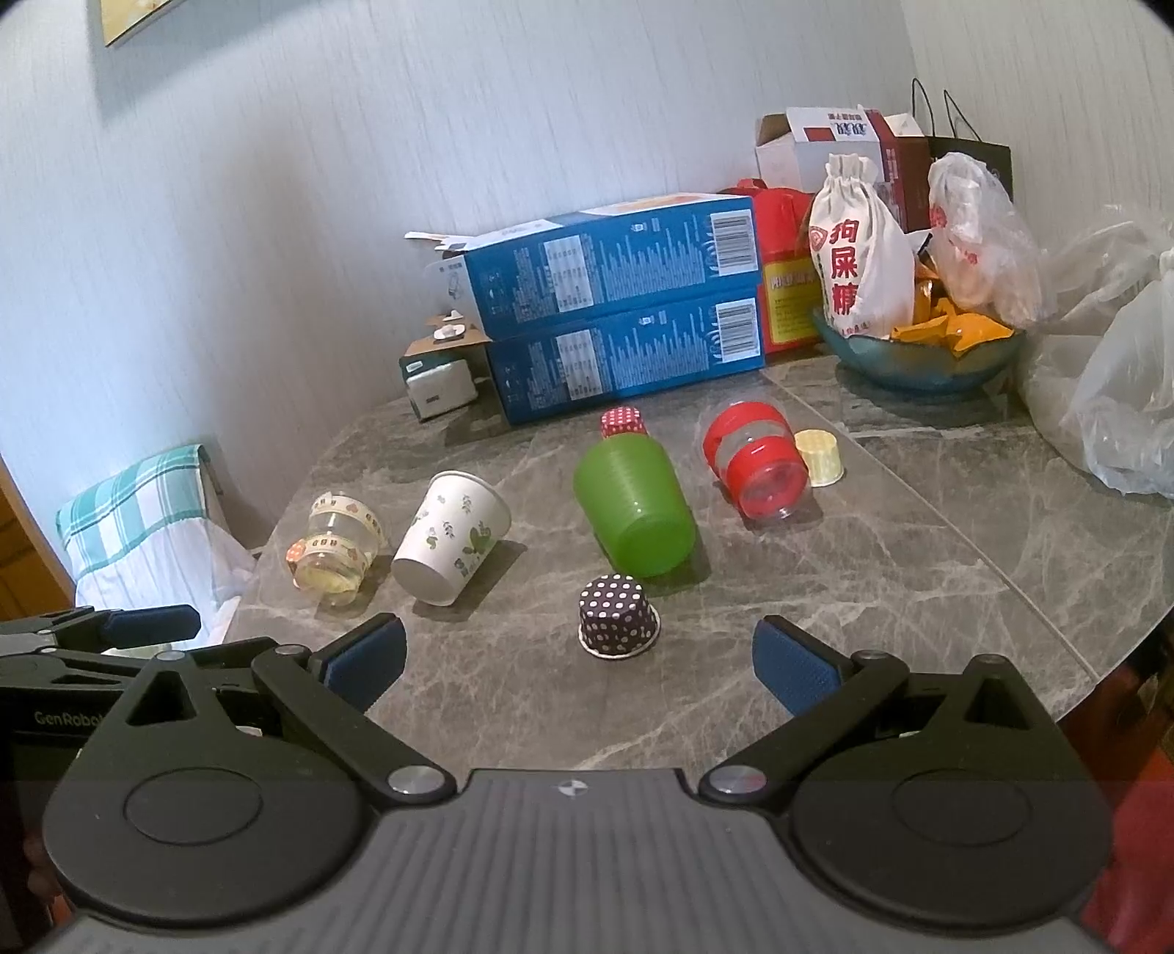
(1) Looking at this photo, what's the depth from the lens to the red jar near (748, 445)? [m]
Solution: 0.357 meters, roughly.
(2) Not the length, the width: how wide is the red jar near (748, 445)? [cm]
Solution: About 5.9 centimeters.
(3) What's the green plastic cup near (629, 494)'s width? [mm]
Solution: 61 millimeters wide.
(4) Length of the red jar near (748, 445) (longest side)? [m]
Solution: It's about 0.086 meters long.
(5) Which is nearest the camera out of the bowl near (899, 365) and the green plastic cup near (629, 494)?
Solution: The green plastic cup is nearer the lens.
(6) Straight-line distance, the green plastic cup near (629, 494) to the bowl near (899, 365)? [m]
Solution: Just about 0.292 meters.
